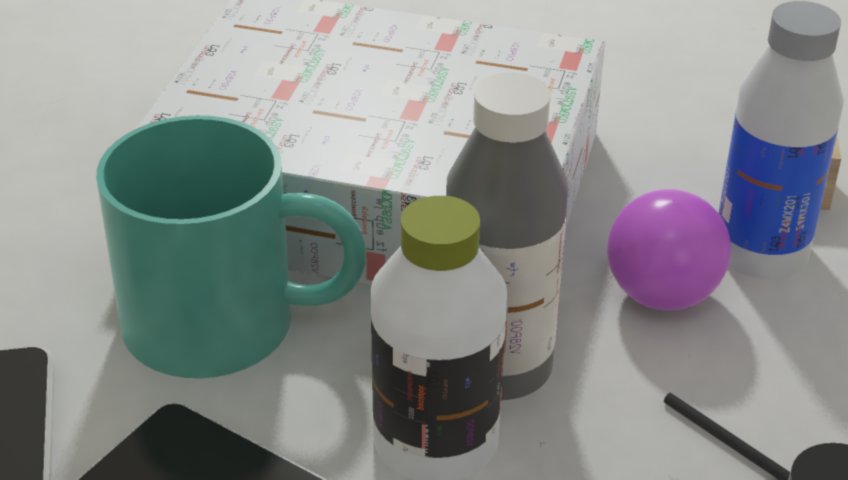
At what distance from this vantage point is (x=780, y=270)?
0.714 m

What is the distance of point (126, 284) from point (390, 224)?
12.4cm

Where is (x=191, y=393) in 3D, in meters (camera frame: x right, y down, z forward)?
(-0.103, 0.068, 0.652)

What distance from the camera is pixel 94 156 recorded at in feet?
2.594

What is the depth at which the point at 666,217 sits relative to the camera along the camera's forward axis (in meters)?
0.665

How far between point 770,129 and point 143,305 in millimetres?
289

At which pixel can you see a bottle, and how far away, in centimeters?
[517,217], 58.8 centimeters

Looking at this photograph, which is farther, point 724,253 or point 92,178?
point 92,178

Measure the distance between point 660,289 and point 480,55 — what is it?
16.9cm

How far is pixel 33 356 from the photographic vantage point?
2.158ft

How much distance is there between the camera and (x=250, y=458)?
2.007 ft

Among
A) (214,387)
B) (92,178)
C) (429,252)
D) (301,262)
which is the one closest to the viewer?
(429,252)

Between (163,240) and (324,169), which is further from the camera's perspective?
(324,169)

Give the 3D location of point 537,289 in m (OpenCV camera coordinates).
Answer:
(0.047, 0.021, 0.615)

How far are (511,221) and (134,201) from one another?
187 millimetres

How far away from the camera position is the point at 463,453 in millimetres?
605

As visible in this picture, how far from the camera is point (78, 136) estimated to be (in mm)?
805

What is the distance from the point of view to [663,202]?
67.1 centimetres
